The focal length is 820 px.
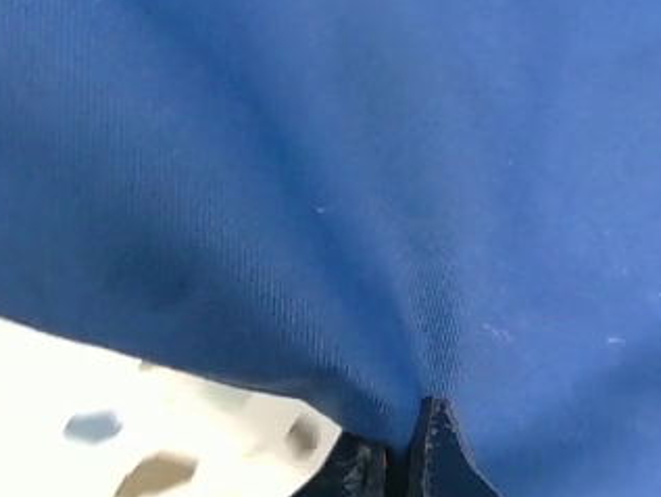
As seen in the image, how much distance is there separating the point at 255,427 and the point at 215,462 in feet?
0.06

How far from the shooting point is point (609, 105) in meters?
0.22

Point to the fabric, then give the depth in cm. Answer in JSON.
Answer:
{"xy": [463, 140], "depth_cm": 20.7}

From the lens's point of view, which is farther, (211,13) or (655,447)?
(655,447)

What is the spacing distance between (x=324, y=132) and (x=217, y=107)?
2.5cm

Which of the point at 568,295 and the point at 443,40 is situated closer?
the point at 443,40

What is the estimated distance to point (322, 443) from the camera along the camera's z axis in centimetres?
26.0

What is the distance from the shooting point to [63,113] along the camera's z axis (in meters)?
0.18

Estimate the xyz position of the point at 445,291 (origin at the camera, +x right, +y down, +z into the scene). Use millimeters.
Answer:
(30, 11, 211)

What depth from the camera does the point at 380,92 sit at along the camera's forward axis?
0.20m

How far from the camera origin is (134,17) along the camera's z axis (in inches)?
7.16

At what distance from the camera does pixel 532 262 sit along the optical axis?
22.0cm

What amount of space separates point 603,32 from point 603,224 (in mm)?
53

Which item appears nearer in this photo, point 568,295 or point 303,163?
point 303,163

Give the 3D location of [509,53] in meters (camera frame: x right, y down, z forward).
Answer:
(0.046, -0.050, 0.206)

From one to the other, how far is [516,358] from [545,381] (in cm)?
1.4

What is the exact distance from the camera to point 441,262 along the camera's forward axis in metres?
0.21

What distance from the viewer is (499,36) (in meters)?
0.20
